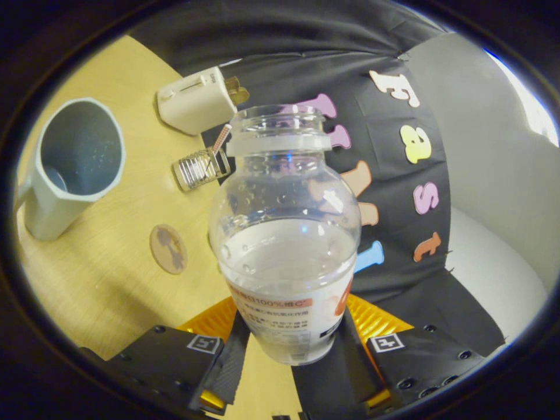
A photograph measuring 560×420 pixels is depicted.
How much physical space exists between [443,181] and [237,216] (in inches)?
57.04

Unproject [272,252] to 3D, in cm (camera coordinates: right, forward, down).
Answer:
(-0.3, 6.7, 1.7)

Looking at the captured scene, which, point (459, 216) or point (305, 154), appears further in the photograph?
point (459, 216)

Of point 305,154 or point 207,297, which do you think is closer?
point 305,154

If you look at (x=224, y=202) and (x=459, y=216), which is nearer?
(x=224, y=202)

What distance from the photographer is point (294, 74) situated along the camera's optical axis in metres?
0.699

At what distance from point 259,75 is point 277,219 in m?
0.962

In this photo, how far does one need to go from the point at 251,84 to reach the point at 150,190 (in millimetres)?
766

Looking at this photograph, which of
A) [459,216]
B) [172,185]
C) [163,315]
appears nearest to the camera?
[163,315]

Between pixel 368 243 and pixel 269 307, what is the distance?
0.956 meters

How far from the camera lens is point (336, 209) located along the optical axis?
7.1 centimetres

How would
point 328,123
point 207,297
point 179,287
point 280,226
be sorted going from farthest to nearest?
point 328,123
point 207,297
point 179,287
point 280,226

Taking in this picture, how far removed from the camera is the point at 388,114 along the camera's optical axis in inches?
31.62

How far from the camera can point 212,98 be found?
31.1 centimetres

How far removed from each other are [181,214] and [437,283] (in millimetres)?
1396

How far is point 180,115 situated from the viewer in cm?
31.8

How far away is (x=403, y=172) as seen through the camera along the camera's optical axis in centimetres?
87.6

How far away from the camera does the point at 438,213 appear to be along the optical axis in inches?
38.51

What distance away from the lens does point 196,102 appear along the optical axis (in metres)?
0.305

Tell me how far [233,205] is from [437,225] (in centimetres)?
144.2

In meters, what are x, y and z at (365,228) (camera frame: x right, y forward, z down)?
(0.423, 0.880, 0.106)

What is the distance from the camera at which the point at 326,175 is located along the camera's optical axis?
0.245 ft

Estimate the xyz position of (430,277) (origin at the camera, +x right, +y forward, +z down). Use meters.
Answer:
(0.986, 0.901, 0.513)
